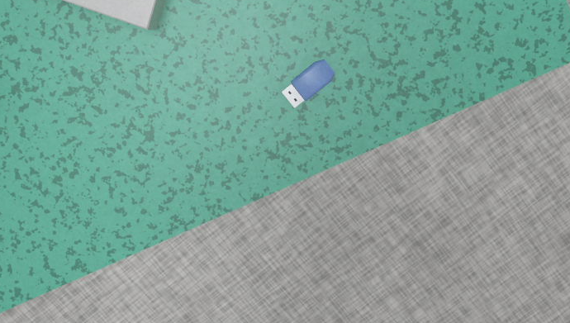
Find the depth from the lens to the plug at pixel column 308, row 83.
It's 0.374 m away.
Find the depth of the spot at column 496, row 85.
It's 0.385 m away.
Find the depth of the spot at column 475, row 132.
It's 0.393 m away.
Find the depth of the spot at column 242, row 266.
It's 0.411 m away.
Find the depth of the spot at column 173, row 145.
It's 0.389 m away.
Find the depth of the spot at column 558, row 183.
It's 0.403 m away.
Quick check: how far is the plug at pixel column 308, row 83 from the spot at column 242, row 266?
Best guess: 0.142 m.
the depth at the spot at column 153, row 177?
0.393 m.
